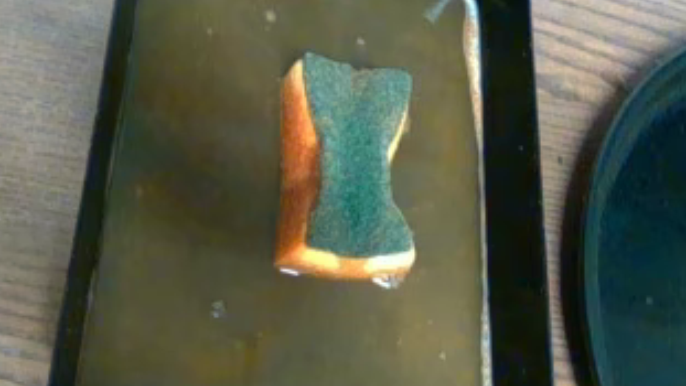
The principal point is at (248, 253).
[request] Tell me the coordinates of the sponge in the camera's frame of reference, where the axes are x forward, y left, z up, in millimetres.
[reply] 282, -37, 8
